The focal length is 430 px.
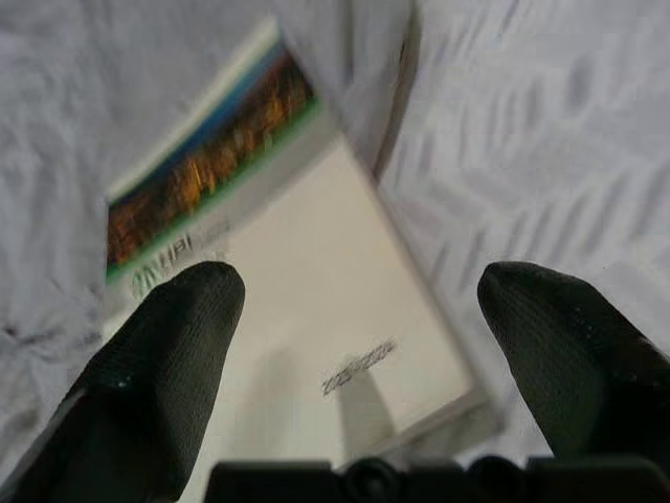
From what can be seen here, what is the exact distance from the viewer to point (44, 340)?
28.3 centimetres

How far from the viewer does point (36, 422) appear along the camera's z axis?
246 mm

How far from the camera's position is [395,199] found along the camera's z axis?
23.0 centimetres

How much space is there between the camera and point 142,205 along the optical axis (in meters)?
0.301

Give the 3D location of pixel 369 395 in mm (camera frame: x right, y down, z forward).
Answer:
(12, 52, 151)

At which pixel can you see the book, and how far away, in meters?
(305, 272), 0.193 meters

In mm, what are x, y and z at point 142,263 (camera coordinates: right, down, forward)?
(-123, 10, 271)

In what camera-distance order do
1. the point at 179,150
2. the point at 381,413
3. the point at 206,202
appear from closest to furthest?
the point at 381,413
the point at 206,202
the point at 179,150

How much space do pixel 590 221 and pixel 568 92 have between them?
0.222 feet

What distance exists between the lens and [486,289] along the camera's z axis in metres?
0.103

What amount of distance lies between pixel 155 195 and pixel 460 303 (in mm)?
220

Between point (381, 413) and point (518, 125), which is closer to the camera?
point (381, 413)

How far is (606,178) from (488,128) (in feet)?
0.201

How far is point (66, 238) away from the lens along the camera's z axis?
13.52 inches

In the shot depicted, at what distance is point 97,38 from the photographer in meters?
0.489

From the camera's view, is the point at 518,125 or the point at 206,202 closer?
the point at 518,125

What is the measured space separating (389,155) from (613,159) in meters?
0.109

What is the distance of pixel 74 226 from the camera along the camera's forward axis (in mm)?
346
